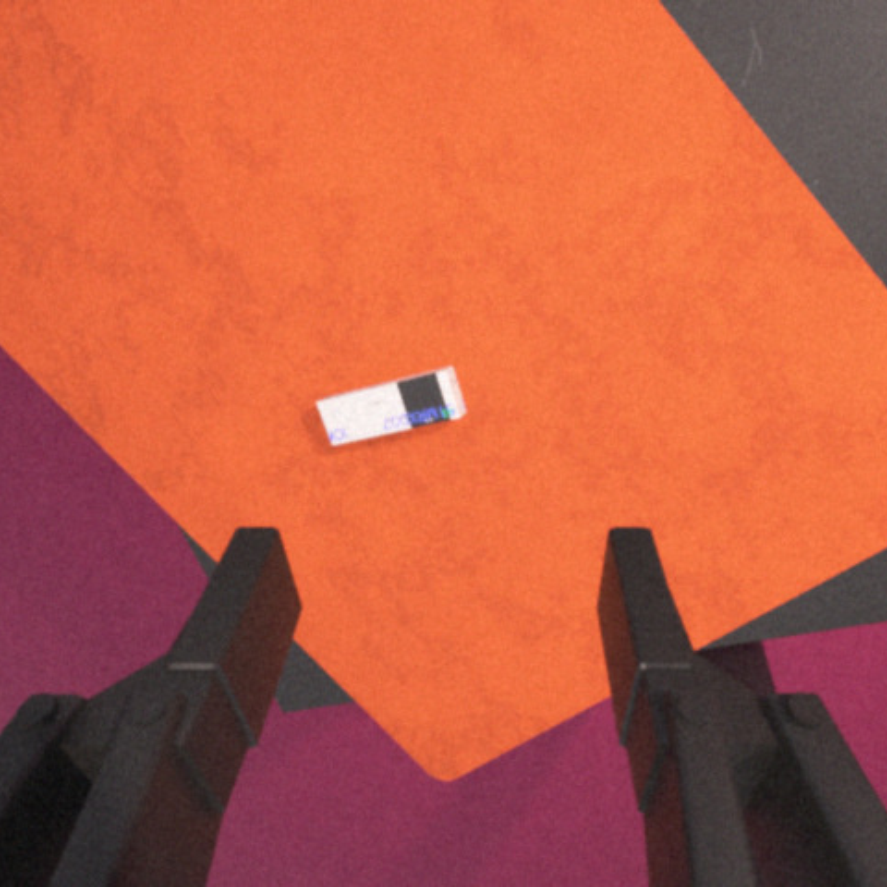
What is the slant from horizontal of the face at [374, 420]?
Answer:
0°
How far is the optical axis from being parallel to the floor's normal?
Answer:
27°
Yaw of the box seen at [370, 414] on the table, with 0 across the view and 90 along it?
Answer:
18°
